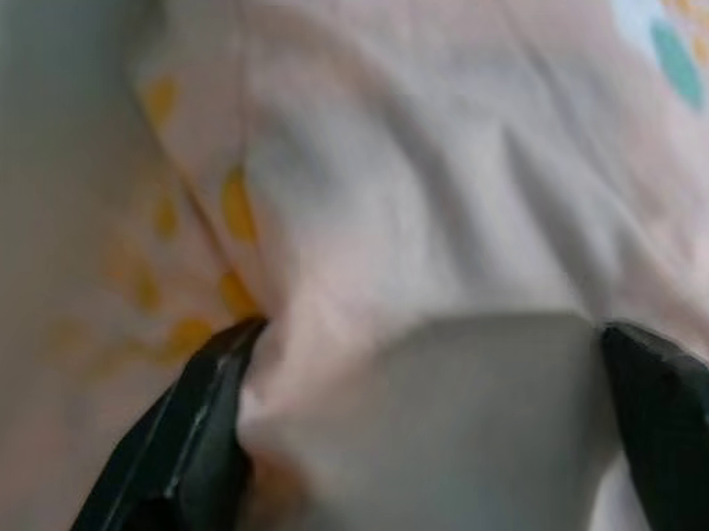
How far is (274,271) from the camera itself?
0.312 feet

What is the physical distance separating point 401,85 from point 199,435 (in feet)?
0.22

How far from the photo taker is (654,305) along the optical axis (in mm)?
113

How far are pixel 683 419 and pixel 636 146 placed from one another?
6.8 centimetres

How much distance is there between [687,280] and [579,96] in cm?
4.6

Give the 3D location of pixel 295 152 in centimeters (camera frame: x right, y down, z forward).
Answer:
(-1.0, -1.9, 9.8)

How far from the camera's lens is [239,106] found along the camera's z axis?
3.99 inches

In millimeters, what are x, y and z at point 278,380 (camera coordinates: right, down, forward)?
(-12, 18, 90)

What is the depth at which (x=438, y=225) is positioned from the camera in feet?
0.34

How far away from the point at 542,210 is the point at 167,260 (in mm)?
74

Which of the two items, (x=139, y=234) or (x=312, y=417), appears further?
(x=139, y=234)

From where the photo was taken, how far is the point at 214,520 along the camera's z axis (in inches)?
3.20

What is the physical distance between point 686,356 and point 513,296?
3.0cm

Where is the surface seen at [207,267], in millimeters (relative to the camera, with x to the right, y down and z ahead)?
(-27, 0, 107)

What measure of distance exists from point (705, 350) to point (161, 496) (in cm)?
10.6

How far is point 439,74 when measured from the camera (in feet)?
0.36

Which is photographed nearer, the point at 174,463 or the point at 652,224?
the point at 174,463

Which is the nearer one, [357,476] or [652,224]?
[357,476]

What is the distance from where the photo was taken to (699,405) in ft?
0.25

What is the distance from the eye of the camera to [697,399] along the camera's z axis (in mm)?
77

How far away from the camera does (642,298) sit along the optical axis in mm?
112
